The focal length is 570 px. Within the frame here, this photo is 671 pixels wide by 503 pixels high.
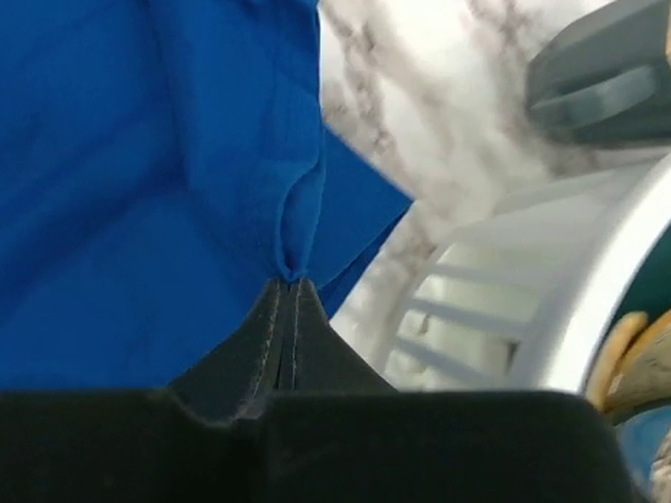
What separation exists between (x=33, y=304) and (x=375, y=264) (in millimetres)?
173

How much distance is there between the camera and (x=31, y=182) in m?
0.25

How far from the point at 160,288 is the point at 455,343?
153 mm

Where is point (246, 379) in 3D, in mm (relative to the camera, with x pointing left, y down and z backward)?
(13, 19, -84)

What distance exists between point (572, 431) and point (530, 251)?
0.20 metres

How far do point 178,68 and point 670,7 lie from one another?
0.21 m

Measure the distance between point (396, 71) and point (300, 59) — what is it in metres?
0.10

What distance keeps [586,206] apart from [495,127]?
0.447ft

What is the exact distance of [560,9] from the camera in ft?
1.15

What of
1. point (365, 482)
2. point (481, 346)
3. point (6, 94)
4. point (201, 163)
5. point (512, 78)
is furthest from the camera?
point (512, 78)

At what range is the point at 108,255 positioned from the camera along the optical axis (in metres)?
0.27

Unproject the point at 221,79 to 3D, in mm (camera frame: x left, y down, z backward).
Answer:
(47, -71, -228)

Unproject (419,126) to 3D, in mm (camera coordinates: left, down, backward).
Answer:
(-47, -71, -320)

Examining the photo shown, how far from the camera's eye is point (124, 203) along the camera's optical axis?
26.5 cm

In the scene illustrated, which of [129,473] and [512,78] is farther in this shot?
[512,78]

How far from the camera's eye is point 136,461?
35 mm

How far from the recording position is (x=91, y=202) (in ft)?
0.85

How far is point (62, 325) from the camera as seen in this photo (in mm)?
260

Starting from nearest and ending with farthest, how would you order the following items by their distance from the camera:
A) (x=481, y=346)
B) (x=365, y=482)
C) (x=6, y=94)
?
(x=365, y=482) → (x=6, y=94) → (x=481, y=346)

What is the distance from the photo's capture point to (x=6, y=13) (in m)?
0.24

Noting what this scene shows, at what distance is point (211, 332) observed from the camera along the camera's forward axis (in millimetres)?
280

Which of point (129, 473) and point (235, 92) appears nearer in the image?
point (129, 473)
